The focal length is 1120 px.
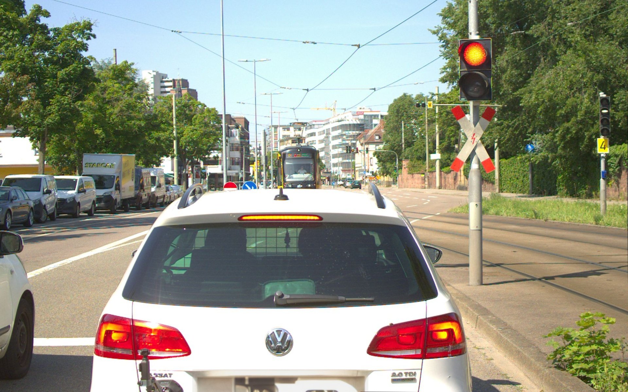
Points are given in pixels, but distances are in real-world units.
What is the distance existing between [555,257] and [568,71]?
118ft

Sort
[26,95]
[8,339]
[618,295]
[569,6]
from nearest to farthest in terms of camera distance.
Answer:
1. [8,339]
2. [618,295]
3. [26,95]
4. [569,6]

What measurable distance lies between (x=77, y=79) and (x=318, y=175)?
57.4ft

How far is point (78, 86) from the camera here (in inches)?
2207

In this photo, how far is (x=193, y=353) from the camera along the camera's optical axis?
4733mm

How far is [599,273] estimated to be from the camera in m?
15.5

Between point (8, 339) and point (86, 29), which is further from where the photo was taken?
point (86, 29)

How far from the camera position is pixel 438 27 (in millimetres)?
63043

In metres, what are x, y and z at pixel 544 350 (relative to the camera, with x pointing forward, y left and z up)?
(8.88, -1.84, -1.25)

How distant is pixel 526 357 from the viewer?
8776 millimetres

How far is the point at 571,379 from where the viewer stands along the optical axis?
7719 millimetres

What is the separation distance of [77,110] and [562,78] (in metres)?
23.3

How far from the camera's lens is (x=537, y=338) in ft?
31.0

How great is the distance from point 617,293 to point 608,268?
11.6 ft

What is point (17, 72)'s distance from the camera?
46192 mm

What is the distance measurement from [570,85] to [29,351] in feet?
153

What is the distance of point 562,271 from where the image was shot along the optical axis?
628 inches

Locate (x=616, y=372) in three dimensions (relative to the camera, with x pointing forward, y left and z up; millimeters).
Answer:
(7404, -2008, -1187)

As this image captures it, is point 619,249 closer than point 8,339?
No

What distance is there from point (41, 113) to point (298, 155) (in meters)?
18.7

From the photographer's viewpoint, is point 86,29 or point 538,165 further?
point 538,165

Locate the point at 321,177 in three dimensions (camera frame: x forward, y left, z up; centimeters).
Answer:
(6653, -53, 83)

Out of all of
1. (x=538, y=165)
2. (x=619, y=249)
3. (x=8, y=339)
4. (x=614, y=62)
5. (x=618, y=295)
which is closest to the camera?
(x=8, y=339)
